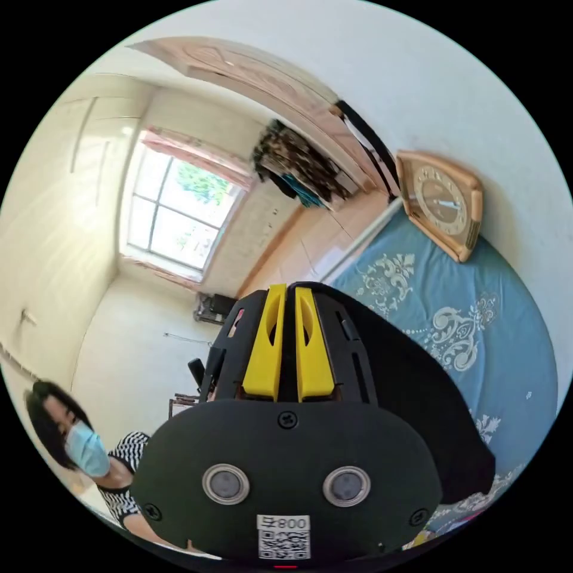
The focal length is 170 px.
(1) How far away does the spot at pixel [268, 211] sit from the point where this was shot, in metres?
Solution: Depth: 2.880 m.
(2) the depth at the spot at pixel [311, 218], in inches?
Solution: Its depth is about 102.2 in.
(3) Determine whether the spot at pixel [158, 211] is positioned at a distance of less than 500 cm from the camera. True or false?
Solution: true
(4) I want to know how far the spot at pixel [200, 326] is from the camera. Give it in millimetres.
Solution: Its depth is about 4088 mm.
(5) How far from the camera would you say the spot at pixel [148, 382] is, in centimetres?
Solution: Looks like 254.5 cm.
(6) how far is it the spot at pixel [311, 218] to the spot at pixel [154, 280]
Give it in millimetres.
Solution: It comes to 4109 mm.
